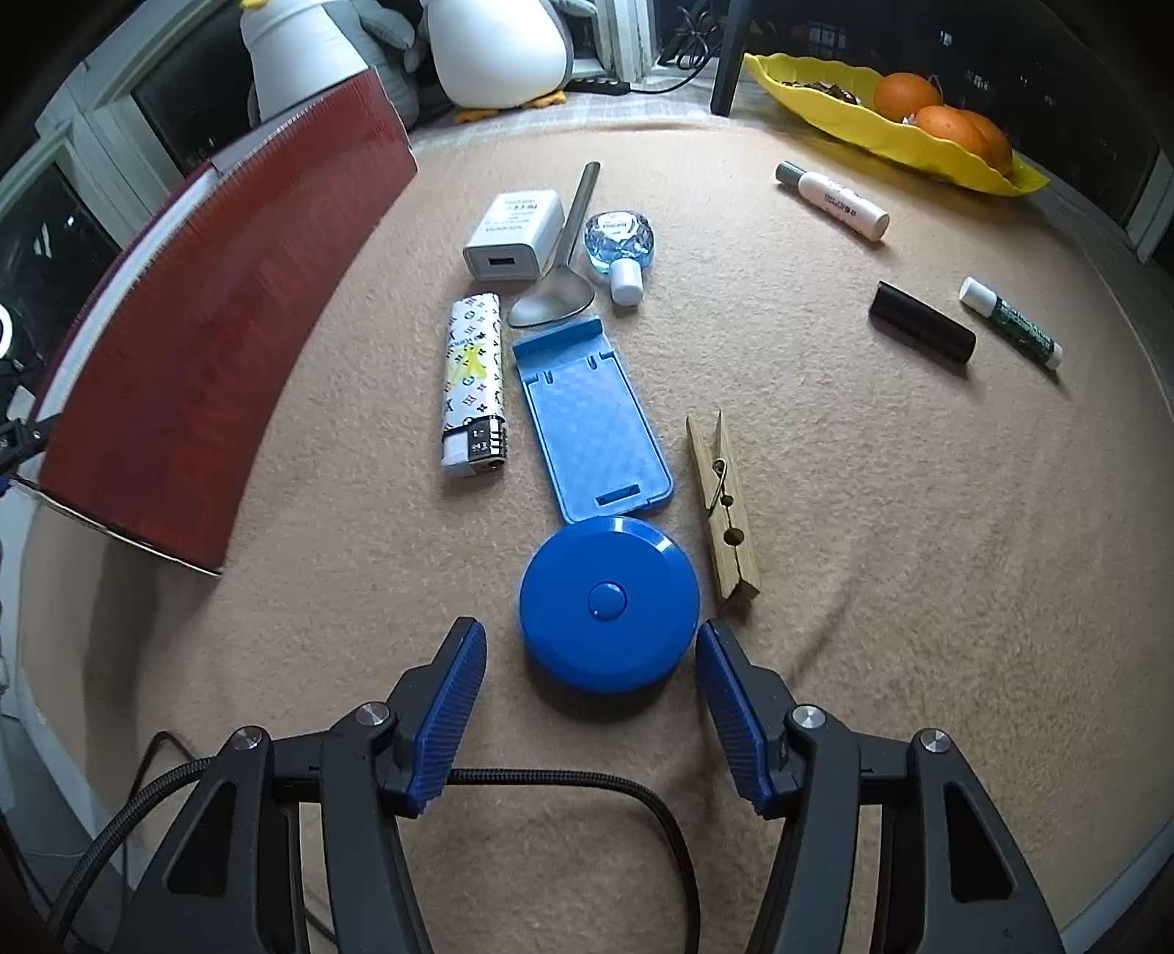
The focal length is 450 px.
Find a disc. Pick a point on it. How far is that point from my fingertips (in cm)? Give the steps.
Where the fingertips would meet: at (592, 634), depth ≈ 12.9 cm
Disc: at (609, 601), depth ≈ 11.5 cm
Ahead = object depth - fingertip depth = 11.5 - 12.9 = -1.4 cm
Right of the fingertips ≈ 0.4 cm
Down from the fingertips ≈ -1.3 cm
Total distance = sqrt(ahead^2 + right^2 + down^2) = sqrt((-1.4)^2 + 0.4^2 + (-1.3)^2) = 2.0 cm
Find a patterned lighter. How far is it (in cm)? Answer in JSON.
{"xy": [475, 409], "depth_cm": 15.1}
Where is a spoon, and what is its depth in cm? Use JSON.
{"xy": [560, 293], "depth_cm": 17.3}
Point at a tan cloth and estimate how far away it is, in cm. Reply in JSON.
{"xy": [963, 541], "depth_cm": 12.2}
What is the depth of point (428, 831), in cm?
11.2
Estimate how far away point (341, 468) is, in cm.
16.2
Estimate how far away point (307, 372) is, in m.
0.186
